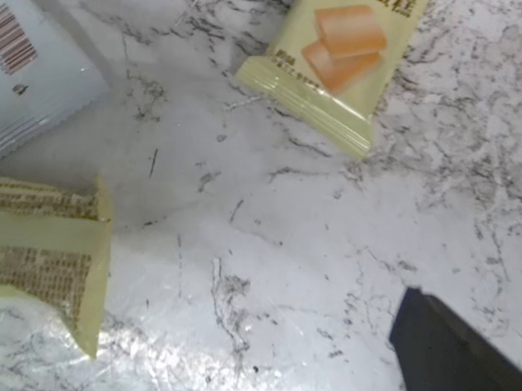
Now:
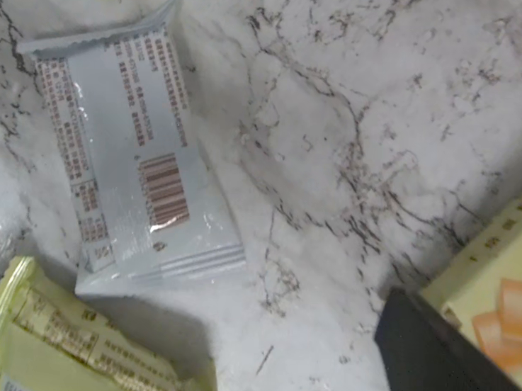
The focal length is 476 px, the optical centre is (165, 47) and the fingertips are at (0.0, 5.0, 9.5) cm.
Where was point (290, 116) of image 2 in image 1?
out of view
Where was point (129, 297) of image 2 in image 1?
[14, 151]
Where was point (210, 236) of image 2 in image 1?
[64, 67]
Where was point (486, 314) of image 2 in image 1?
[313, 44]
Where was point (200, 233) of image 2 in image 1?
[54, 66]
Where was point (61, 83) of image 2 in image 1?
out of view
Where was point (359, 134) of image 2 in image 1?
out of view
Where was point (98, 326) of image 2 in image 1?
out of view
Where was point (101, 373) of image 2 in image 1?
out of view
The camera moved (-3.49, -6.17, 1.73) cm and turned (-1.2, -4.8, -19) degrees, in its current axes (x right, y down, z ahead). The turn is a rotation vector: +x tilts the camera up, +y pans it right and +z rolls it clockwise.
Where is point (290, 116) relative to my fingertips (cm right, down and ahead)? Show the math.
In image 1: out of view, so can't triangulate
Estimated depth ~ 16.2 cm
Right of the camera ~ 4.2 cm
Down from the camera ~ 2.2 cm
From the fingertips = (right, down, depth) - fingertips = (4.2, 2.2, 16.2) - (0.0, 5.0, 9.5) = (4.2, -2.8, 6.7) cm
If I closed now, would that point be between the fingertips? no
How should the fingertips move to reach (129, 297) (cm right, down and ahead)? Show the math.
In image 1: (14, 151)
Lens distortion: small
Without the rotation = (14, 151) rotated by (1.2, 4.8, 19) degrees = (34, 92)
Shift in y = 92 - 297 = -205 px
Pixels from centre = 92 - 47 = 45 px
Depth = (focal length * move down - pixels from centre * move ahead) / shift = (476 * (-6.17) - 45 * 1.73) / (-205) = (-2936.92 - 77.85) / (-205) = -3014.77 / (-205) = 14.7 cm
Right of the camera ~ -1.1 cm
Down from the camera ~ 7.2 cm
From the fingertips = (right, down, depth) - fingertips = (-1.1, 7.2, 14.7) - (0.0, 5.0, 9.5) = (-1.1, 2.2, 5.2) cm
If I closed now, would that point be between the fingertips? no
